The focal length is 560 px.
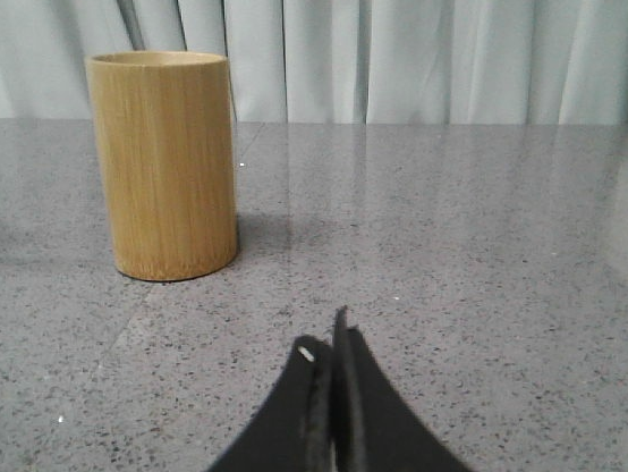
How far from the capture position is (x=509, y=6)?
0.678 m

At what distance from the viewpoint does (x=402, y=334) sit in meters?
0.295

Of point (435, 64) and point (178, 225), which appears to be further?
point (435, 64)

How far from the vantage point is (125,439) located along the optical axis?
9.03 inches

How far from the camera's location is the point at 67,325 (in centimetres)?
30.6

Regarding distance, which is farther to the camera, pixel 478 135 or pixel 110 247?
pixel 478 135

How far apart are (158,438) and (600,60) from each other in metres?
0.700

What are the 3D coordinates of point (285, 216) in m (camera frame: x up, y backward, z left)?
(0.016, -0.451, 0.023)

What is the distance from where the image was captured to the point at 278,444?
0.075 m

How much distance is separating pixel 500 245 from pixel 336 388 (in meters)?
0.328

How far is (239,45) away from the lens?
0.727 meters

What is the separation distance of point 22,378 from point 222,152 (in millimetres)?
161

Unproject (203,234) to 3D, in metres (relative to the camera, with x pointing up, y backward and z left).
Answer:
(0.001, -0.346, 0.068)

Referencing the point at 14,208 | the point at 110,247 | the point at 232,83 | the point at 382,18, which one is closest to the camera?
the point at 110,247

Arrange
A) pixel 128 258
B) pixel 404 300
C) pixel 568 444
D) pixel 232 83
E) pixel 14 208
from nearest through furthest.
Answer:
pixel 568 444, pixel 404 300, pixel 128 258, pixel 14 208, pixel 232 83

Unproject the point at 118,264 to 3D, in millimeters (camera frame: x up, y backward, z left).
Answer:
(-18, -358, 124)

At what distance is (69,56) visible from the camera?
74.3cm

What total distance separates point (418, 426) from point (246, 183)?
46.3 centimetres

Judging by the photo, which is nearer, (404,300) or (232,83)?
(404,300)

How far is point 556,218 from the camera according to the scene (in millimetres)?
441

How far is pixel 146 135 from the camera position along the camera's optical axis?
1.025ft

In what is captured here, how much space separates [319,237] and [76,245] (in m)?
0.173

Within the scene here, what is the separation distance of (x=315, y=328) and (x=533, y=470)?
12.6 centimetres
